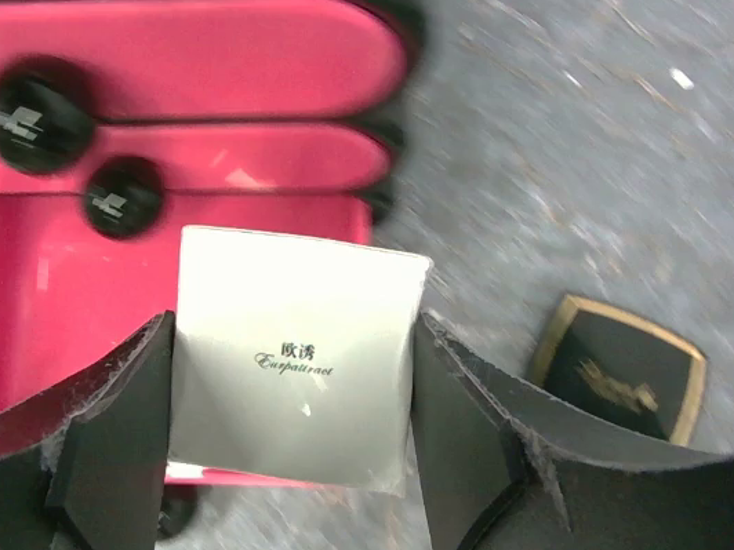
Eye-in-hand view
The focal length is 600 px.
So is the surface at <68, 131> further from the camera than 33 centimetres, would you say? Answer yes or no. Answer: No
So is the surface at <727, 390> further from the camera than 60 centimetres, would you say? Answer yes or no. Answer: No
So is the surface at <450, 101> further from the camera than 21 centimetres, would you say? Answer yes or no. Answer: Yes
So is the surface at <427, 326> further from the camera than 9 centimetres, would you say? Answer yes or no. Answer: Yes
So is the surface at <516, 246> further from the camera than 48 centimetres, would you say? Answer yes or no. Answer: No
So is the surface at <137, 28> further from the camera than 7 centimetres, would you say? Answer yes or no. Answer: Yes
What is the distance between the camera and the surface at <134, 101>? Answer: 15.8 centimetres
